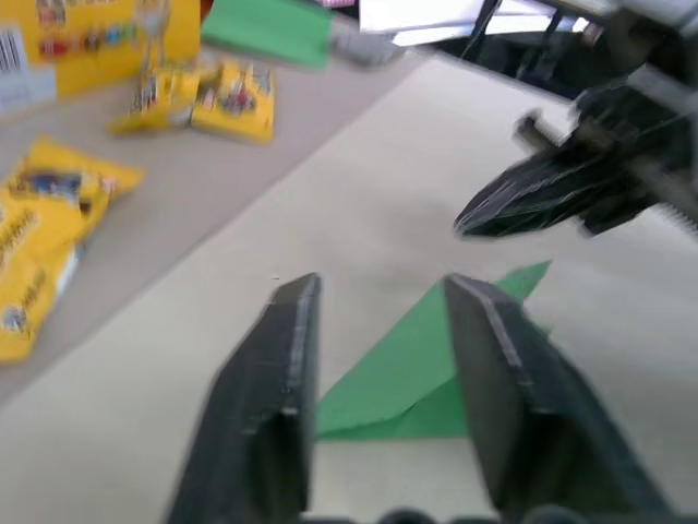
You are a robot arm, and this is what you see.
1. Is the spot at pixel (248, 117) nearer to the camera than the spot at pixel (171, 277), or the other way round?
spot at pixel (171, 277)
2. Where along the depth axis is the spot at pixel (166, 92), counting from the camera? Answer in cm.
34.1
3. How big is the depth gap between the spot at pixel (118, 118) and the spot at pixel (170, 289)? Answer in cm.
10.4
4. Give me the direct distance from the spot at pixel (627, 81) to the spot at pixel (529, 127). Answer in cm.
4.3
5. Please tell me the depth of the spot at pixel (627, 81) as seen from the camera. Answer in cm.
17.5
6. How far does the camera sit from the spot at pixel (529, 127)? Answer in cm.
20.7
